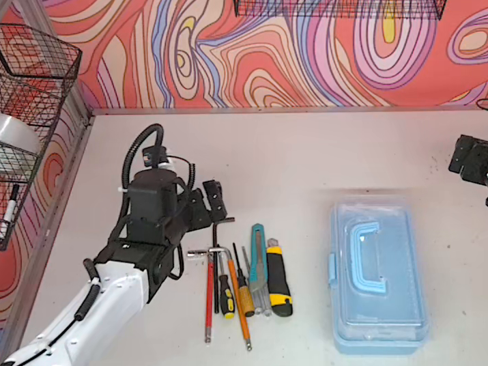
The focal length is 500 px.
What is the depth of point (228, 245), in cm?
99.6
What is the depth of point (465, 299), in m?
0.944
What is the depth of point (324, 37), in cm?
114.0
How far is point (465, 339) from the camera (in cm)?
88.5
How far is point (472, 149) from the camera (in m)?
0.793
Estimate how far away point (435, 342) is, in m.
0.875
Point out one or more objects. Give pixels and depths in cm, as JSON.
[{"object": "clear tool box lid", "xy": [376, 278], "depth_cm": 81.5}, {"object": "red handled hex key", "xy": [209, 276], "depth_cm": 94.1}, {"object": "orange handled hex key", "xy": [228, 259], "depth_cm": 97.1}, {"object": "blue plastic tool box", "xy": [377, 285], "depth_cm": 81.1}, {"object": "teal utility knife", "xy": [259, 244], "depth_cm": 98.4}, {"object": "orange handled screwdriver", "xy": [247, 291], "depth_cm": 90.7}]
